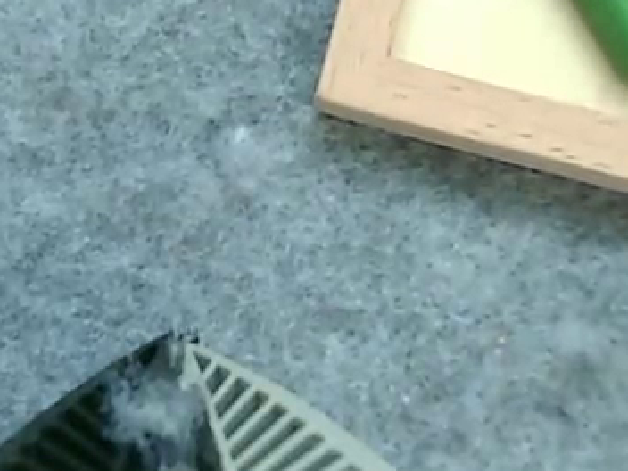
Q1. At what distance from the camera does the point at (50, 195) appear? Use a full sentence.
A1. In camera coordinates, the point at (50, 195) has a depth of 13 cm.

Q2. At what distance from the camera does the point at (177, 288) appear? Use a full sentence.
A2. In camera coordinates, the point at (177, 288) has a depth of 13 cm.

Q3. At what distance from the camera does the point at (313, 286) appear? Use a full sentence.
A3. In camera coordinates, the point at (313, 286) has a depth of 13 cm.

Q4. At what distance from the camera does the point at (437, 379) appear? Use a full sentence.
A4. In camera coordinates, the point at (437, 379) has a depth of 13 cm.

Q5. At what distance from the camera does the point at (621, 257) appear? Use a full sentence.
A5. In camera coordinates, the point at (621, 257) has a depth of 14 cm.

